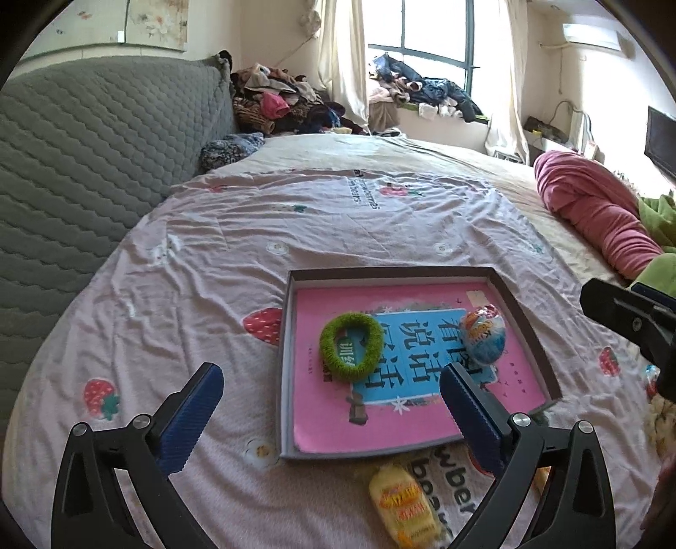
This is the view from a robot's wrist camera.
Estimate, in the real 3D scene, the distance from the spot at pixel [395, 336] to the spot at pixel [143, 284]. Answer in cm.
around 39.4 cm
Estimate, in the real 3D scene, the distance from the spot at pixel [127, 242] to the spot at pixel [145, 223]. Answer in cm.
around 8.5 cm
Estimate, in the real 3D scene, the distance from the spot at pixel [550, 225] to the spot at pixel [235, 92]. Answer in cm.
around 173.0 cm
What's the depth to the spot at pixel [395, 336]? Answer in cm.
around 29.6 cm
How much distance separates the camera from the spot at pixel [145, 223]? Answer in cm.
around 47.2 cm
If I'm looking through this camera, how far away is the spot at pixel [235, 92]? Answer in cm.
around 118.3 cm
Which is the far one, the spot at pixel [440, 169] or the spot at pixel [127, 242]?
the spot at pixel [440, 169]
